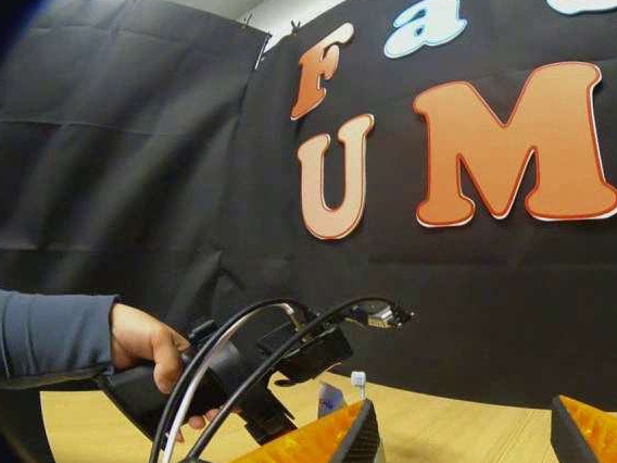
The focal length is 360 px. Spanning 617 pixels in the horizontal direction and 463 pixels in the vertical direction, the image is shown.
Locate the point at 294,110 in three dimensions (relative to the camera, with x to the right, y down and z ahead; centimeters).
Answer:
(-7.3, -43.4, 107.8)

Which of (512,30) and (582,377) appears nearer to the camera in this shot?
(582,377)

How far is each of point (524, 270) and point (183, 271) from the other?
1085mm

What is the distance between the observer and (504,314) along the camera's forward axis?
20.13 inches

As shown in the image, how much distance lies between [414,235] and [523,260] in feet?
0.751

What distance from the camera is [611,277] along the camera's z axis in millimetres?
360

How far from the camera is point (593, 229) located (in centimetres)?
38.1

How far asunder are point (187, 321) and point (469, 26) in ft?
4.196

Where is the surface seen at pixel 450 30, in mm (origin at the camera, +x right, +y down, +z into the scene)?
(257, -521, 621)

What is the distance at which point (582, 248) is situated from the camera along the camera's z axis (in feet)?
1.299

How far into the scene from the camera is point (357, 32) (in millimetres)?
887

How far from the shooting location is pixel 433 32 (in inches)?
25.90

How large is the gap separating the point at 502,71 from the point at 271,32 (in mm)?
1213

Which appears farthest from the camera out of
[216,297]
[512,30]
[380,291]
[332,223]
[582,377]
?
[216,297]

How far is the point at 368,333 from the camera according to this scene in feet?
2.551

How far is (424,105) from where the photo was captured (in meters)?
0.639

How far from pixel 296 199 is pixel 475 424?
2.589ft

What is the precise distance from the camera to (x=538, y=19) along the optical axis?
45.2cm

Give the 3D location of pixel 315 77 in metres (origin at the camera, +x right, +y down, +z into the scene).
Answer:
(-0.022, -0.537, 1.010)

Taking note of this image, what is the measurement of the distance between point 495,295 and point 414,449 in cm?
34.3

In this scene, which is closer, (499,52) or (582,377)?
(582,377)

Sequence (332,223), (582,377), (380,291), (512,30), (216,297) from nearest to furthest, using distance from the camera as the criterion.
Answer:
(582,377) < (512,30) < (380,291) < (332,223) < (216,297)

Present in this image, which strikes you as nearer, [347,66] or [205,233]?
[347,66]
